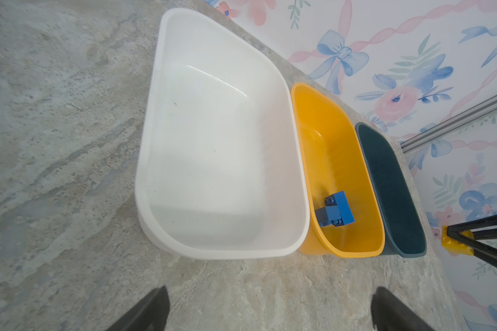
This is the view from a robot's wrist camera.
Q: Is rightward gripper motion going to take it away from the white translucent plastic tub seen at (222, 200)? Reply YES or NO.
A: YES.
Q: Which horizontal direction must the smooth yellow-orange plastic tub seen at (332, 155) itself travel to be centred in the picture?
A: left
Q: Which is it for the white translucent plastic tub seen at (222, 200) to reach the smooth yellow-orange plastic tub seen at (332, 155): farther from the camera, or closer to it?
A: farther
